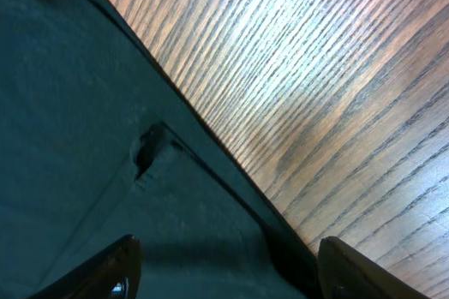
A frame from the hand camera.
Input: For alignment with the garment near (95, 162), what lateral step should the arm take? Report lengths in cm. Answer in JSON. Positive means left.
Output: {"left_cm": 10.3}
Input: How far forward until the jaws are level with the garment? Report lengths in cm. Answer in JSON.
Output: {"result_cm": 11.7}
